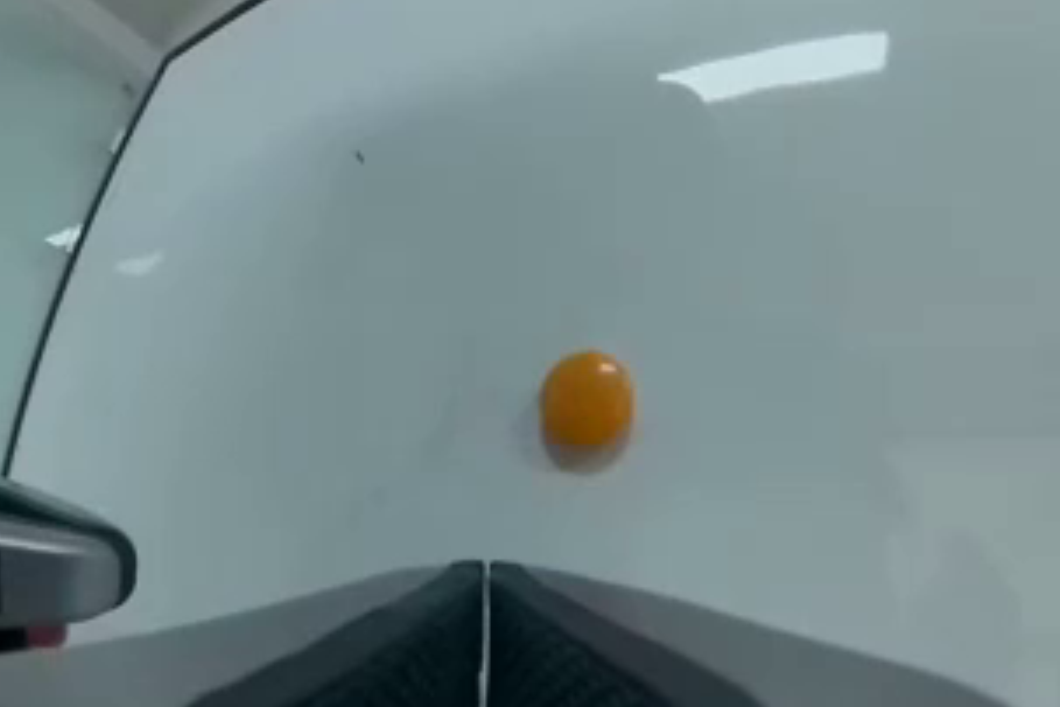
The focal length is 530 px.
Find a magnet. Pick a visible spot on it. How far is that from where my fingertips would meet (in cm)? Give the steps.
Where the fingertips would meet: pixel (449, 550), depth ≈ 10.7 cm
Magnet: pixel (585, 404), depth ≈ 15.7 cm
Forward = object depth - fingertip depth = 15.7 - 10.7 = 5.0 cm
Right of the fingertips ≈ 3.8 cm
Down from the fingertips ≈ -2.2 cm
Total distance = √(forward² + right² + down²) = √(5.0² + 3.8² + (-2.2)²) = 6.7 cm
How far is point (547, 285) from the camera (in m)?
0.194
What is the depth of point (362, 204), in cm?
26.1
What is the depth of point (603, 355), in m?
0.165
